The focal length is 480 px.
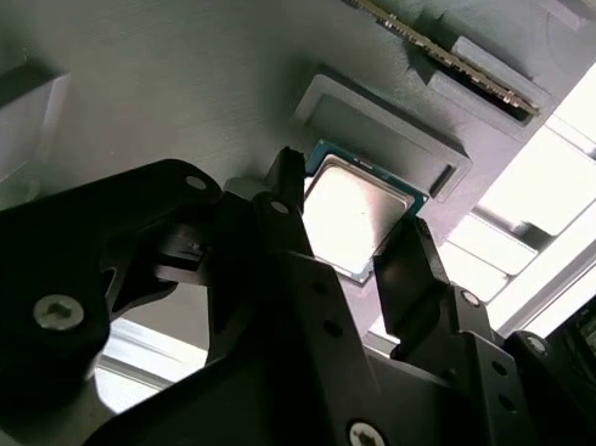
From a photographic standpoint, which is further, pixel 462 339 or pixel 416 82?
pixel 416 82

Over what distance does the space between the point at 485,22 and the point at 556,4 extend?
0.02 metres

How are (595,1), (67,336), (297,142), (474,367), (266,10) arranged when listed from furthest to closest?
1. (297,142)
2. (266,10)
3. (595,1)
4. (474,367)
5. (67,336)

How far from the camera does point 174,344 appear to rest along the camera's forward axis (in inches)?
8.90

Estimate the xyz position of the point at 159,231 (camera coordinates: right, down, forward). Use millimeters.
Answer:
(-29, 2, 102)

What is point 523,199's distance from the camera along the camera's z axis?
0.18 metres

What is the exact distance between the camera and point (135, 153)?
169 mm

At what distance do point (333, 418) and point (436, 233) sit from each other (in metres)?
0.13

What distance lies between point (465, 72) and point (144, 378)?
20.5cm

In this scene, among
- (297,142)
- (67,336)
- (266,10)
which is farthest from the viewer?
(297,142)

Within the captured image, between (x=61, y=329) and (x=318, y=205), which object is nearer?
(x=61, y=329)

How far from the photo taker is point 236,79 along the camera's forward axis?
0.506ft

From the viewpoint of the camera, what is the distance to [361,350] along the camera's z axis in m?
0.08

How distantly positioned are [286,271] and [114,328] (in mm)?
163

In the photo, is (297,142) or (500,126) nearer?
(500,126)

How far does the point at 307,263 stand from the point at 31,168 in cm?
12.9

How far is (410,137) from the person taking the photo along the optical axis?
150mm

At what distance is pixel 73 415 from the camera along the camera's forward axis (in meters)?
0.06

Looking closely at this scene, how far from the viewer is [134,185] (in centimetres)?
10.0

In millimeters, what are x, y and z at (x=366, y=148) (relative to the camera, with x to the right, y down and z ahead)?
(22, -23, 153)

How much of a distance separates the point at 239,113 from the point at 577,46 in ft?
0.35

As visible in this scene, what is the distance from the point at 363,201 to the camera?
5.62 inches

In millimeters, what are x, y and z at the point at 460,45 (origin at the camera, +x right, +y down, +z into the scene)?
(42, -46, 123)
